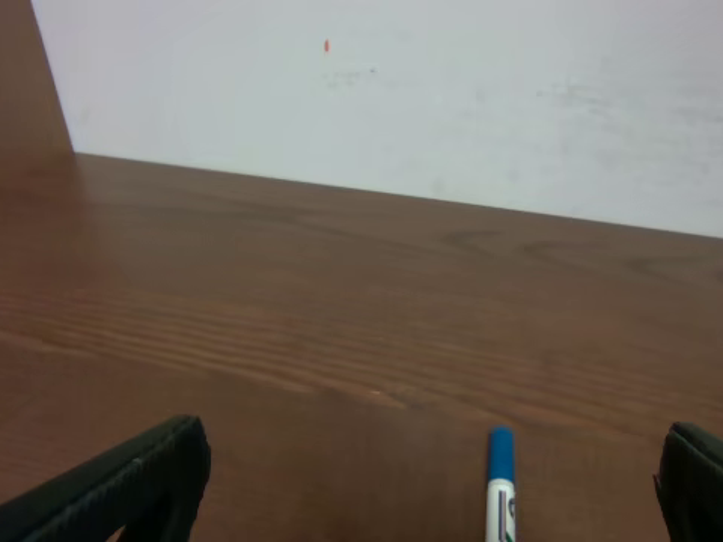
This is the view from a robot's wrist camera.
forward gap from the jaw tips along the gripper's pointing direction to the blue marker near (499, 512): 98 millimeters
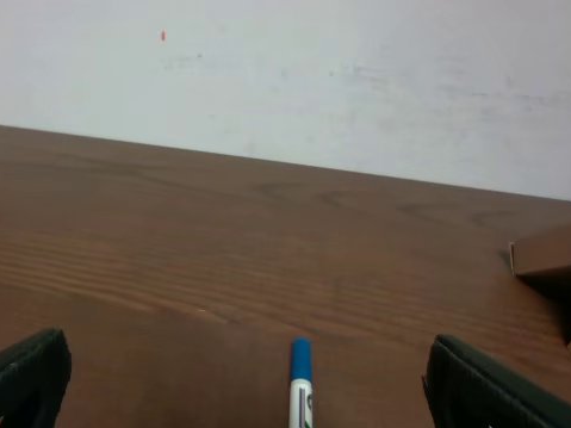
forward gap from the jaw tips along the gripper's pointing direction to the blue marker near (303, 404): 98 millimeters
